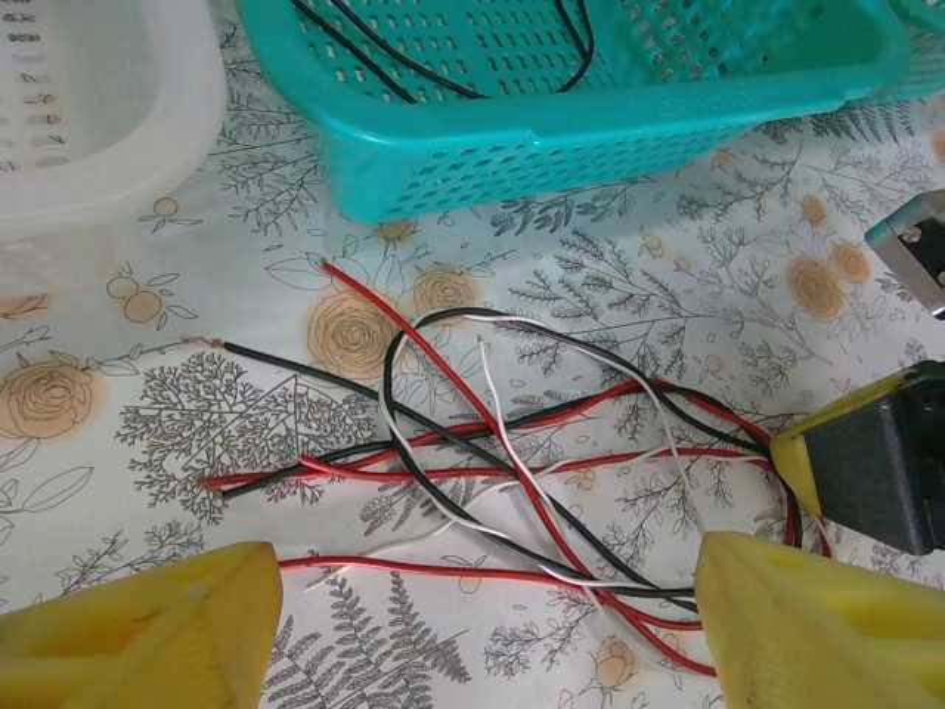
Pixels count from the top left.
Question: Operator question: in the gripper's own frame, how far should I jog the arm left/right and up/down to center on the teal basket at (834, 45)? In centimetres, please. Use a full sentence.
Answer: The in-plane displacement from the gripper axis to the teal basket at (834, 45) amounts to 15.3 centimetres right and 8.5 centimetres up.

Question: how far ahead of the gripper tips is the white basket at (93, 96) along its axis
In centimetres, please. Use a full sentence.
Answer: The remaining forward travel before the fingers are even with the white basket at (93, 96) is 16.5 centimetres.

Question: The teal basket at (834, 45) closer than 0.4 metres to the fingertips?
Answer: Yes.

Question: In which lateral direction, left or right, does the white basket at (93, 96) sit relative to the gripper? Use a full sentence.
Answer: Measured against the claw, the white basket at (93, 96) lies left.

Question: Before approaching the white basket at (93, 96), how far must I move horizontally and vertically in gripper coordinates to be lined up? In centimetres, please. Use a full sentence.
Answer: The in-plane displacement from the gripper axis to the white basket at (93, 96) amounts to 14.6 centimetres left and 6.6 centimetres up.

